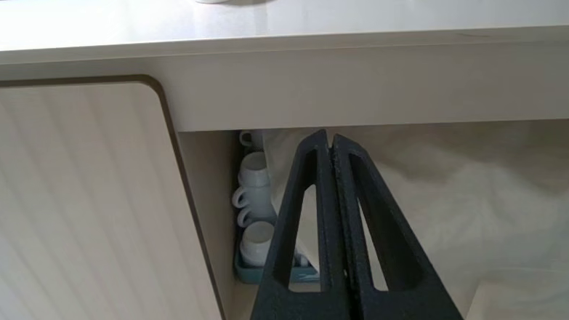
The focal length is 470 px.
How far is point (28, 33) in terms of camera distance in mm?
472

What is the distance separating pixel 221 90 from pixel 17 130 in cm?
22.1

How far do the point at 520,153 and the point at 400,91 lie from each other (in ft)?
1.149

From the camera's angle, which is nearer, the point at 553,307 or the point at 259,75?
the point at 259,75

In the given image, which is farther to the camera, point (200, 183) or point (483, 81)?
point (200, 183)

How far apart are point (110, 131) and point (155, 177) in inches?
2.85

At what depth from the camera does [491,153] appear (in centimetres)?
70.0

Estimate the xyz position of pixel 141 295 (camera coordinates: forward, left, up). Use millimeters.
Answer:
(677, 206, -195)

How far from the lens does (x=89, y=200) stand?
0.557 meters

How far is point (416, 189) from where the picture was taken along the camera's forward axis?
28.00 inches

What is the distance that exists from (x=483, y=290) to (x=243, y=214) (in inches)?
16.04

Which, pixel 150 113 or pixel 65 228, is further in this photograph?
pixel 65 228

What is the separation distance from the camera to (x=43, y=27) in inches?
19.00

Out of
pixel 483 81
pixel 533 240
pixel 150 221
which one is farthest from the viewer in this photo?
pixel 533 240

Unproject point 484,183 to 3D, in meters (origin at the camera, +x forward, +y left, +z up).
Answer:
(0.684, -0.293, -0.034)

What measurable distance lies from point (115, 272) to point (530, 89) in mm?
554

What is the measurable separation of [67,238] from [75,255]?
3.4 cm

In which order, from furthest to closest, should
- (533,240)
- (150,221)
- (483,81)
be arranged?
1. (533,240)
2. (150,221)
3. (483,81)

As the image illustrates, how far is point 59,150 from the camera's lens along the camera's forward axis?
1.674 feet

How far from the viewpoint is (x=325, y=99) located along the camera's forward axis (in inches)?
18.63

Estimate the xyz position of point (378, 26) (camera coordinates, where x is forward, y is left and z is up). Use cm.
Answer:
(43.2, -8.6, 12.2)

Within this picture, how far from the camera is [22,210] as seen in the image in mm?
573

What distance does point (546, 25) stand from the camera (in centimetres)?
41.4
